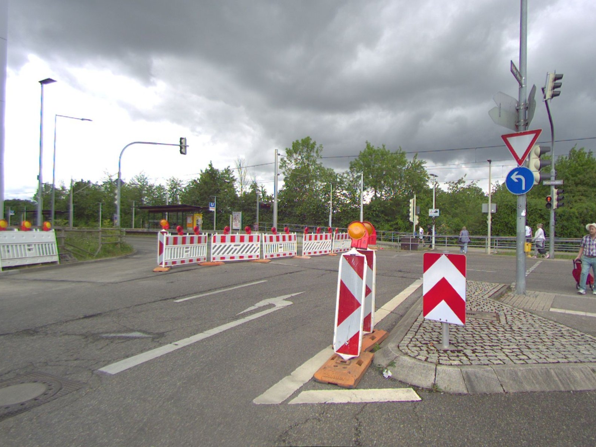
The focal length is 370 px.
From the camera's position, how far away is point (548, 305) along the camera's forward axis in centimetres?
651

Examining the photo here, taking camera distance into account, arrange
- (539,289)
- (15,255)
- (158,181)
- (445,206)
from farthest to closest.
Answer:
(158,181)
(445,206)
(15,255)
(539,289)

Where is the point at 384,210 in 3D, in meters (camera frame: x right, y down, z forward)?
(10.04, -1.48, 41.77)

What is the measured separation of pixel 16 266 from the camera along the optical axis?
10.3 m

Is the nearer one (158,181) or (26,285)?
(26,285)

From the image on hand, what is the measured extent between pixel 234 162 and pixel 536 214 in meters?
40.4

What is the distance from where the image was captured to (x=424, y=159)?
44.8 metres

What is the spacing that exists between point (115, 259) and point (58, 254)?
185 cm

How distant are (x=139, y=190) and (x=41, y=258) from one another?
64160 millimetres

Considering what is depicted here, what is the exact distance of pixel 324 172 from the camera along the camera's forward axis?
143ft

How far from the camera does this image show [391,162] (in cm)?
4214

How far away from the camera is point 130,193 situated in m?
69.9

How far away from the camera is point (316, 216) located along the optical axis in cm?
4492

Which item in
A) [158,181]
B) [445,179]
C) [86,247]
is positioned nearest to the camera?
[86,247]

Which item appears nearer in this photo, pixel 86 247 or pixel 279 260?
pixel 279 260

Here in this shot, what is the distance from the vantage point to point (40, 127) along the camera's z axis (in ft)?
43.5

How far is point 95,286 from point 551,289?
10.1 meters

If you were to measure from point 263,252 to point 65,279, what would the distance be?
717cm

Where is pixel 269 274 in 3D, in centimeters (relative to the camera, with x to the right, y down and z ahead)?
(-79, 136, 1025)

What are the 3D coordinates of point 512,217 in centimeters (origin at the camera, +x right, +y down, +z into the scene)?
(1892, -50, 3135)

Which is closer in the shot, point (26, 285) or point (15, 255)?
point (26, 285)

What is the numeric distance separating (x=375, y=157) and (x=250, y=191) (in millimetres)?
18044

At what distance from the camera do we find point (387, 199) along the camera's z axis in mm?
38408
